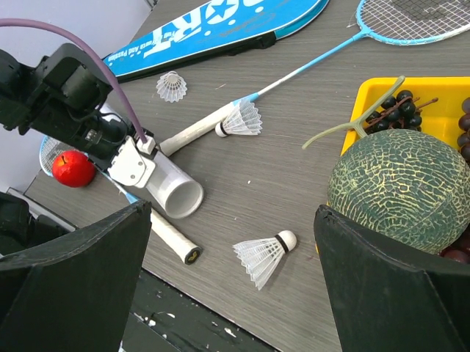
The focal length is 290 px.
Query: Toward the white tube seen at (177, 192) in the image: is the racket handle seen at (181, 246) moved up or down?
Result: up
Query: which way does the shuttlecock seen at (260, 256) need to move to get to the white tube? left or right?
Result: left
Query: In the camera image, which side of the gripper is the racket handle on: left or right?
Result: left
